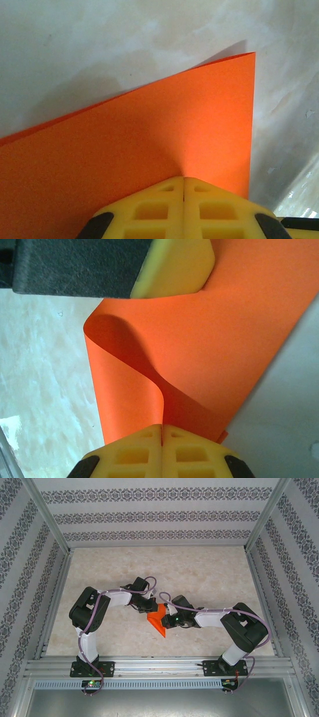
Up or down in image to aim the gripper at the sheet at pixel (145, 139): up
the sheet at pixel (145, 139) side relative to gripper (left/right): left
